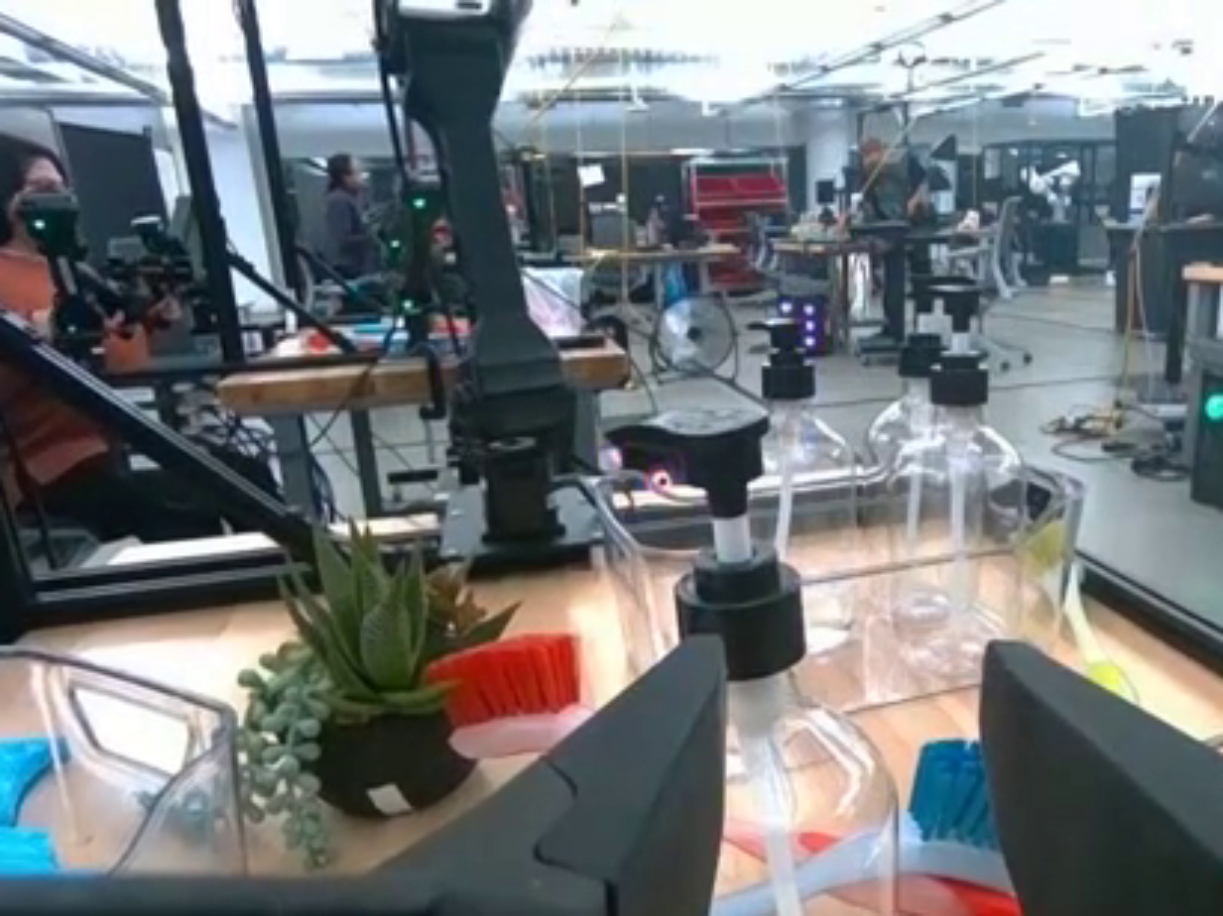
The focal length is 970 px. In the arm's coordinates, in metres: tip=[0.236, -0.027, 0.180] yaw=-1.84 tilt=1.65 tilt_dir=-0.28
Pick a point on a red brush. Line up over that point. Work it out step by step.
Red brush: pixel (513, 700)
Where the gripper would land: below the image
Offset right in the image ~ -0.114 m
Offset up in the image ~ 0.261 m
Image right, in the arm's axes = (cos(yaw), sin(yaw)) = (cos(-1.84), sin(-1.84)) = (-0.266, -0.964)
Image up, in the arm's axes = (-sin(yaw), cos(yaw)) = (0.964, -0.266)
Move = offset right * image right + offset up * image up = -0.114 * (-0.266, -0.964) + 0.261 * (0.964, -0.266) = (0.282, 0.040) m
New position = tip + move = (0.236, -0.027) + (0.282, 0.040) = (0.518, 0.013) m
Length of the move = sqrt(0.282**2 + 0.040**2) = 0.285 m
Lined up already (within 0.02 m)? 0.285 >= 0.02, so no
